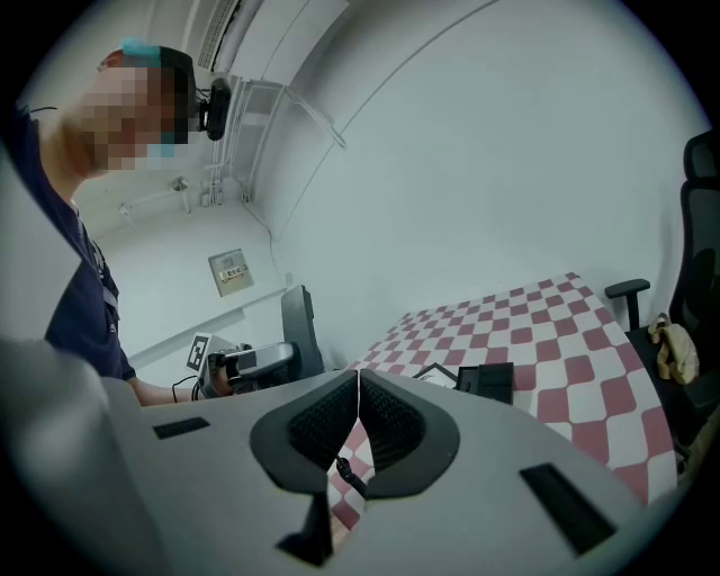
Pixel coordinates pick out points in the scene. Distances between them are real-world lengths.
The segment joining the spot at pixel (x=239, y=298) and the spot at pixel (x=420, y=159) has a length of 2.36 metres.
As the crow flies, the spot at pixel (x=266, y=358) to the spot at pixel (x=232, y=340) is 2.25 metres.
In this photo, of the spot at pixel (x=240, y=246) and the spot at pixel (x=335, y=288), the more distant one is the spot at pixel (x=240, y=246).
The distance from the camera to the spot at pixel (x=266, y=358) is 0.19 metres.
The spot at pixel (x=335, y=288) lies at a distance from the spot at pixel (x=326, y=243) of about 0.44 metres.
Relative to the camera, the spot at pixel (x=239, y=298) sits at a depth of 1.92 metres.
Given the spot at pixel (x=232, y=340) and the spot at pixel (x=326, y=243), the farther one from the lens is the spot at pixel (x=232, y=340).
